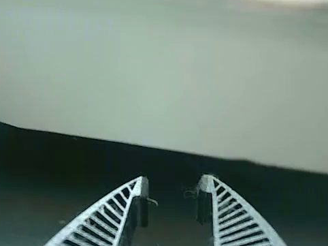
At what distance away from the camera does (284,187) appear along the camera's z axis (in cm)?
44.0

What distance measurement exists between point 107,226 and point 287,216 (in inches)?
14.50

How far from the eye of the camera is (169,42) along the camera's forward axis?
0.326 m

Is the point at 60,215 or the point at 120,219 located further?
the point at 60,215

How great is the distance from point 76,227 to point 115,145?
384 mm

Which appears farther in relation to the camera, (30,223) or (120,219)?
(30,223)

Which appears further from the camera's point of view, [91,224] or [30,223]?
[30,223]

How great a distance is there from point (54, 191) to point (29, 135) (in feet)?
0.393

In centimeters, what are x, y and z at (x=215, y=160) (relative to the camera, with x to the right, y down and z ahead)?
(7.9, 5.8, 46.8)

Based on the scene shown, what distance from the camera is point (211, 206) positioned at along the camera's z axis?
10.7cm

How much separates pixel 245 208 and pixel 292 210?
35.9cm

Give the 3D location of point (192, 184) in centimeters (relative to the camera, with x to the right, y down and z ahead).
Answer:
(4.2, 8.8, 43.7)

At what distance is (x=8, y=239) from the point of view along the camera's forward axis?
0.373 metres

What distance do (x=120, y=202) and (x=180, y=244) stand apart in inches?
11.26

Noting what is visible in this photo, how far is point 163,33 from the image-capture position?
12.57 inches

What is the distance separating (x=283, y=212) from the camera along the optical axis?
1.352ft

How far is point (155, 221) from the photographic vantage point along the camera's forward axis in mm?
396

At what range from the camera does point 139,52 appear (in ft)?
1.113

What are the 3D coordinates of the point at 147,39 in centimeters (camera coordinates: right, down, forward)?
(-1.7, -8.7, 32.7)

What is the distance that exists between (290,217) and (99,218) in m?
0.369

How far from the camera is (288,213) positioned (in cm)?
41.1
